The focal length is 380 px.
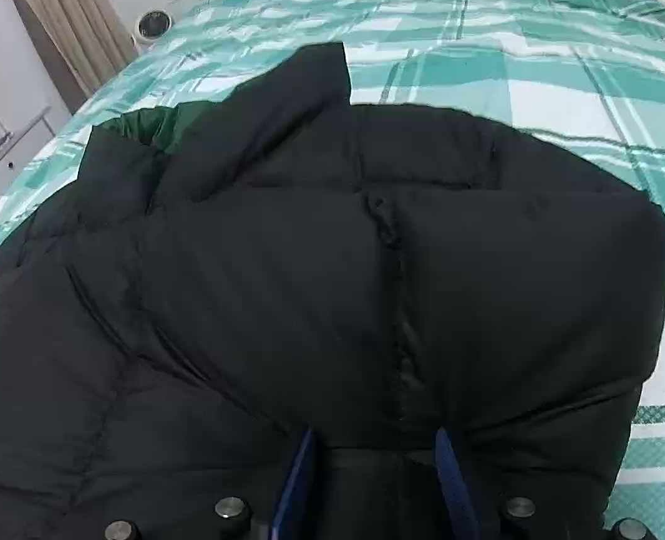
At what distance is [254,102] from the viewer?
0.209 meters

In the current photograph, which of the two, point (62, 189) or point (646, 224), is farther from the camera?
point (62, 189)

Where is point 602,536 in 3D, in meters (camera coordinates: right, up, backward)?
(0.053, -0.051, -0.048)

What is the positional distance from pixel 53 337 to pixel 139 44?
2.020 metres

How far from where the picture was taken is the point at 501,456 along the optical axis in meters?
0.085

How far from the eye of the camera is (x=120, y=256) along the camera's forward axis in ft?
0.490

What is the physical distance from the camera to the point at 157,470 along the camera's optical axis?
101 mm

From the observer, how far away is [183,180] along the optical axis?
0.200 metres

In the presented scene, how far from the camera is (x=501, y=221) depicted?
0.105m

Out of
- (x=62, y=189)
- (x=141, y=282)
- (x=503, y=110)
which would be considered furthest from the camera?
(x=62, y=189)

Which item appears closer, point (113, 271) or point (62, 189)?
point (113, 271)

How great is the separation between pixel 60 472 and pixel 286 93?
0.216m

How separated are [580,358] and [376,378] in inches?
2.23

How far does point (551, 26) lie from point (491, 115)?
0.329m

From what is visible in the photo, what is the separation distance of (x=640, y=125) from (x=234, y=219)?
27.1 centimetres

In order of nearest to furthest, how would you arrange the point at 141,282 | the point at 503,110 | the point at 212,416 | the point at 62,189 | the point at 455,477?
1. the point at 455,477
2. the point at 212,416
3. the point at 141,282
4. the point at 503,110
5. the point at 62,189

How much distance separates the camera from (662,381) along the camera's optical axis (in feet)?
0.316

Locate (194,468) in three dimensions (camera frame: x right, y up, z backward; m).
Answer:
(-0.044, -0.058, -0.100)

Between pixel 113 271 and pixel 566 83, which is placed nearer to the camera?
pixel 113 271

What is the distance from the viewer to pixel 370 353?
0.340ft

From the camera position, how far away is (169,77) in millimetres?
599

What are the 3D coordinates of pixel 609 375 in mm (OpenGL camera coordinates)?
(75, -26, -82)

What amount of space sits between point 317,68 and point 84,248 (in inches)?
6.60
